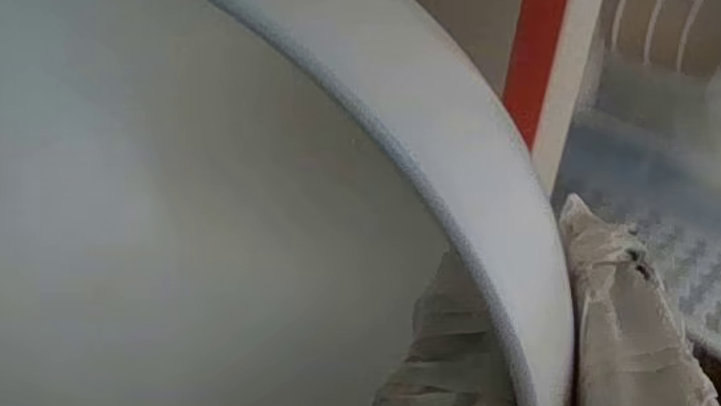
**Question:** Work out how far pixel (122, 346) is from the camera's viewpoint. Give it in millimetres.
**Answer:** 156 mm from the camera.

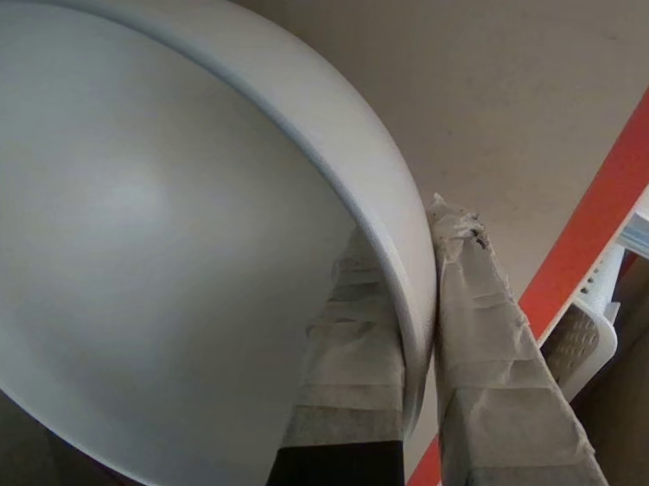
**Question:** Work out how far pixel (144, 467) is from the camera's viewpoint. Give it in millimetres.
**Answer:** 148 mm from the camera.

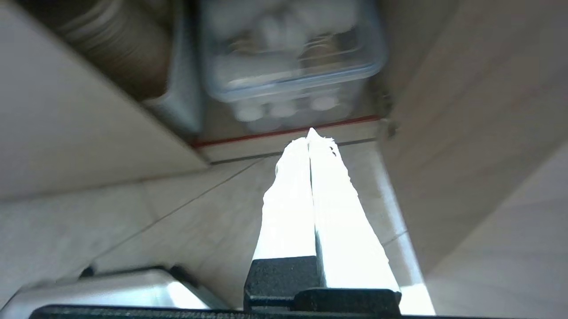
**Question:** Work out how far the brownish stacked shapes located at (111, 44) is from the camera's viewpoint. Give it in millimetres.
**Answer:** 434 mm from the camera.

